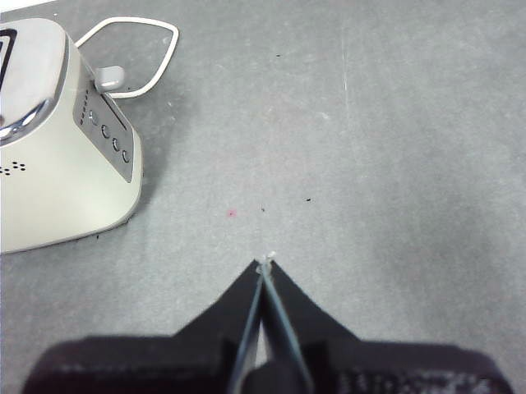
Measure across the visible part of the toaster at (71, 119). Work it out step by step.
True size ≈ 20.5 cm
Edges: (71, 40), (71, 239)
Apparent size = 239 - 40 = 199 px
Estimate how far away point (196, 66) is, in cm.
54.7
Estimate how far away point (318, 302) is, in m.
0.361
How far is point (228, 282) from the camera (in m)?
0.383
